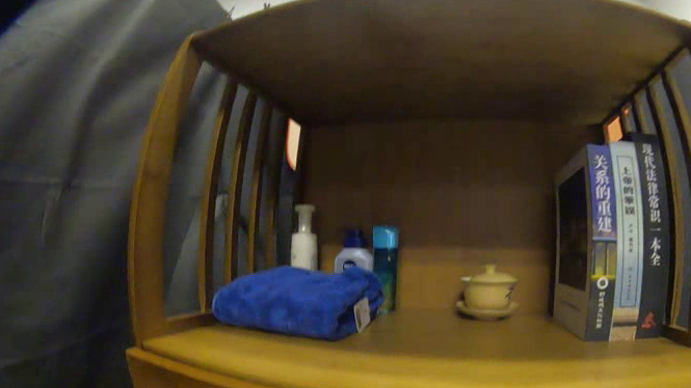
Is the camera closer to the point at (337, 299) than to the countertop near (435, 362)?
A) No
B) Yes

A) No

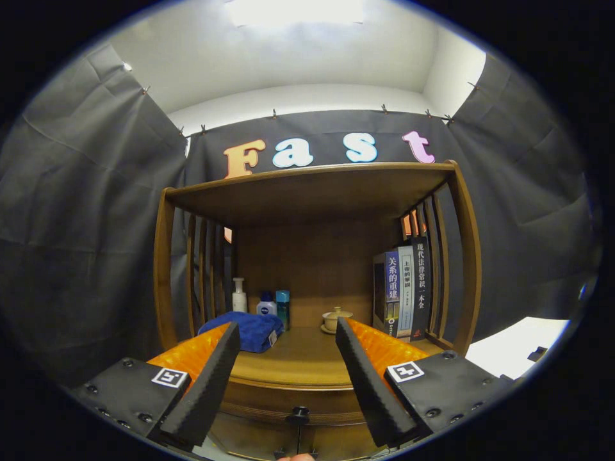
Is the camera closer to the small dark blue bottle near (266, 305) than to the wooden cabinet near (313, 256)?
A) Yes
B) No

A) Yes

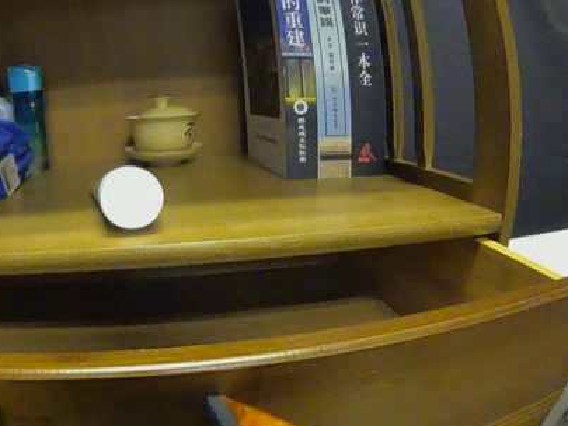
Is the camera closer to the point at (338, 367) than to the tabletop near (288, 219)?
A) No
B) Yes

B) Yes

